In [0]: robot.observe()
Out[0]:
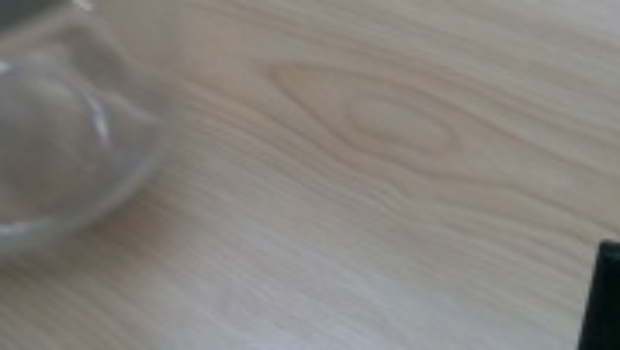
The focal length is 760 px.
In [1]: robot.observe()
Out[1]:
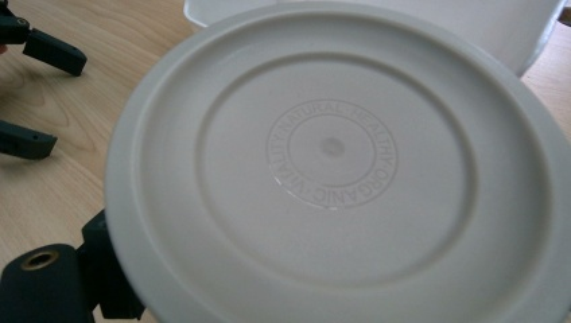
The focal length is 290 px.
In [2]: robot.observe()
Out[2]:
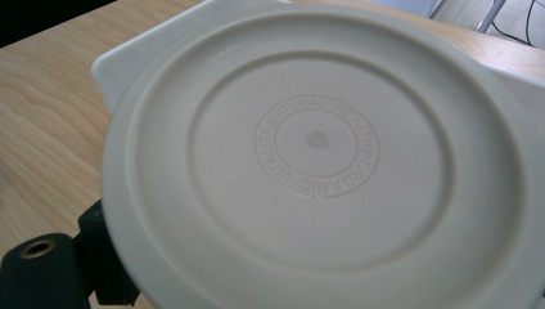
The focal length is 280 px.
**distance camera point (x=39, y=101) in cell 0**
6.7 inches from the camera.

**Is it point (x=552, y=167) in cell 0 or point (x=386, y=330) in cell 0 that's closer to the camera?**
That would be point (x=386, y=330) in cell 0.

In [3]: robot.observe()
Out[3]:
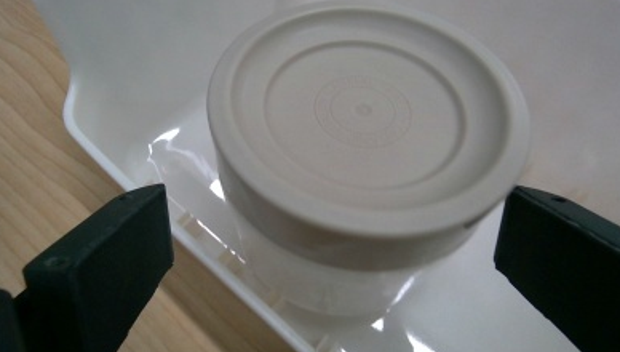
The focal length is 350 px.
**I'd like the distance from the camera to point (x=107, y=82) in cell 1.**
Close to 10.2 inches.

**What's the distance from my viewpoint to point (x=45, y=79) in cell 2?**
It's 11.4 inches away.

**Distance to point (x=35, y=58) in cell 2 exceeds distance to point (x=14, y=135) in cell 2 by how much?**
Roughly 2.8 inches.

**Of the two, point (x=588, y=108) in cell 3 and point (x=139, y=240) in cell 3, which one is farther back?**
point (x=588, y=108) in cell 3

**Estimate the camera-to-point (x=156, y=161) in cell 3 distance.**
It's 7.0 inches away.

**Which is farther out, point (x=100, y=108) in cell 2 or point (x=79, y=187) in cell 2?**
That's point (x=100, y=108) in cell 2.

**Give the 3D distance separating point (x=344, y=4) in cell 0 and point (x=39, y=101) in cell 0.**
About 3.2 inches.

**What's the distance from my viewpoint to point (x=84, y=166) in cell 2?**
Roughly 8.6 inches.

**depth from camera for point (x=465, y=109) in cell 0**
It's roughly 7.2 inches from the lens.

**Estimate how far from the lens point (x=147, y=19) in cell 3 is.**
Maybe 5.8 inches.

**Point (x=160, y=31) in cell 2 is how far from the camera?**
Roughly 6.6 inches.

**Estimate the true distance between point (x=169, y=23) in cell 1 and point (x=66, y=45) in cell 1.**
It's about 4.1 inches.

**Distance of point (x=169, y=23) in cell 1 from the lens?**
Estimated at 12.4 inches.

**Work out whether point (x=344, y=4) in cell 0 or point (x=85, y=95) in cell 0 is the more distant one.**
Point (x=344, y=4) in cell 0.

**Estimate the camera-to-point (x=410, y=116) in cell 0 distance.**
7.1 inches from the camera.

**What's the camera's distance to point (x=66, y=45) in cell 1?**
9.7 inches or so.

